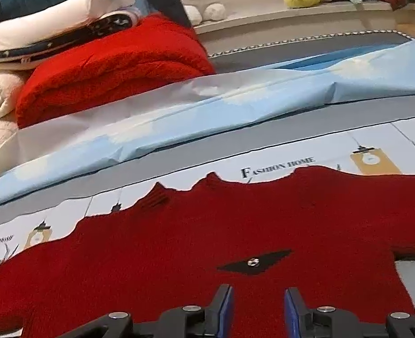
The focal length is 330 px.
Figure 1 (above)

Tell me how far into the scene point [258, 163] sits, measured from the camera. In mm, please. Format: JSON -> {"estimate_mm": 589}
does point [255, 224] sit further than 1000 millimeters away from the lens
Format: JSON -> {"estimate": false}
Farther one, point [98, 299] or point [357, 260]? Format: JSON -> {"estimate": "point [98, 299]"}
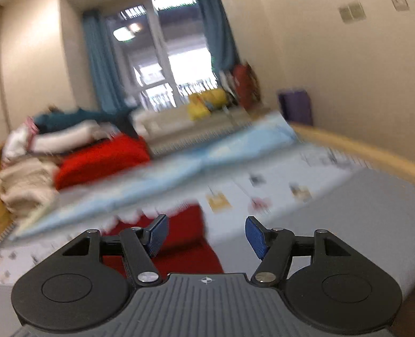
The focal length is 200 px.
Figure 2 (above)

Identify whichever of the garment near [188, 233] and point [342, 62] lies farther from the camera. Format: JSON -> {"estimate": "point [342, 62]"}
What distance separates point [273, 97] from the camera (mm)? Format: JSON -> {"estimate_mm": 1518}
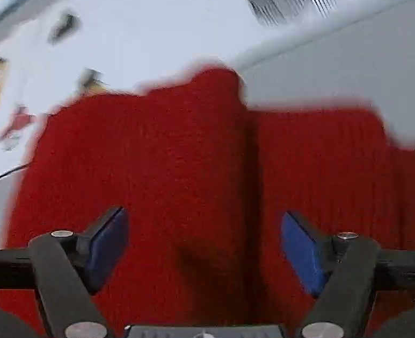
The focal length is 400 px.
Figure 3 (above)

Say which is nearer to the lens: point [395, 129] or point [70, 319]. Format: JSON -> {"estimate": "point [70, 319]"}
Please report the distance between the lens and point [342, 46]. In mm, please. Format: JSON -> {"estimate_mm": 316}
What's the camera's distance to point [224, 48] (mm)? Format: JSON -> {"estimate_mm": 381}
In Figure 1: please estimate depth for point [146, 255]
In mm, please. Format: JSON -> {"estimate_mm": 434}
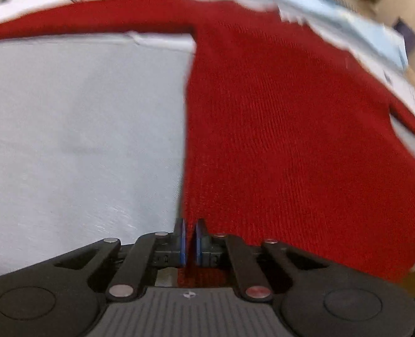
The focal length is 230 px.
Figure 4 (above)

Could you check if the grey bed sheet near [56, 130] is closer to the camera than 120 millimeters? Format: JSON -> {"estimate": false}
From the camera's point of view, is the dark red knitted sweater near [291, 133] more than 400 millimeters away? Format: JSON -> {"estimate": false}
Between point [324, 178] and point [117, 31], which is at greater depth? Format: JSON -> {"estimate": "point [117, 31]"}
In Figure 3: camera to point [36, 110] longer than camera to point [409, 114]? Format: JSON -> {"estimate": true}
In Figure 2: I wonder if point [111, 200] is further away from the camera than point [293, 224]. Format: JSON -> {"estimate": true}
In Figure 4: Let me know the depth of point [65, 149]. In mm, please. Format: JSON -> {"estimate_mm": 201}
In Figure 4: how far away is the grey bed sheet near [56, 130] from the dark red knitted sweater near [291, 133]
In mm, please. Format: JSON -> {"estimate_mm": 264}
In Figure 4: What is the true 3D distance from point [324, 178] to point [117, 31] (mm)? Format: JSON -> {"estimate_mm": 357}
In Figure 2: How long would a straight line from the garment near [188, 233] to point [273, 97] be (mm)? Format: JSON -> {"estimate_mm": 1401}
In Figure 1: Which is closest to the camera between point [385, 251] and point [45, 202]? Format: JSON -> {"estimate": "point [385, 251]"}
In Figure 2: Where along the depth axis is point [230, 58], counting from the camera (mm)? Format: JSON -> {"estimate_mm": 1846}
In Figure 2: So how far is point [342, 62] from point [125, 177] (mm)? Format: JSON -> {"estimate_mm": 1395}
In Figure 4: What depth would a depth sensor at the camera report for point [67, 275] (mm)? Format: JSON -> {"estimate_mm": 59}
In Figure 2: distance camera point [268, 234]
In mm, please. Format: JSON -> {"estimate_mm": 92}
